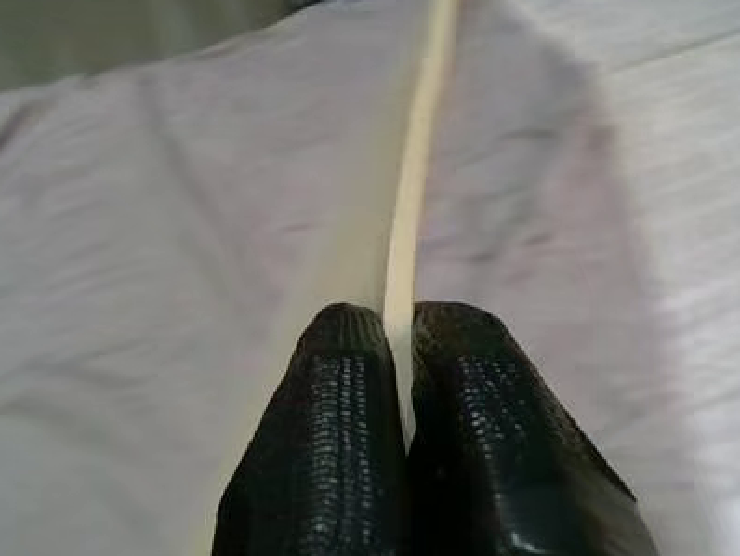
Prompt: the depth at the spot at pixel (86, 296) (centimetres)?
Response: roughly 58.9cm

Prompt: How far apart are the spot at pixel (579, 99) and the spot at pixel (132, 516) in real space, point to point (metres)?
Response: roughly 0.463m

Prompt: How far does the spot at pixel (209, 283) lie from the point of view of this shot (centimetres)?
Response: roughly 56.7cm

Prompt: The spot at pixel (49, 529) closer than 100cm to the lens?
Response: yes

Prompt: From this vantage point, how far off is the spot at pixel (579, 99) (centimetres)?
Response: roughly 62.5cm

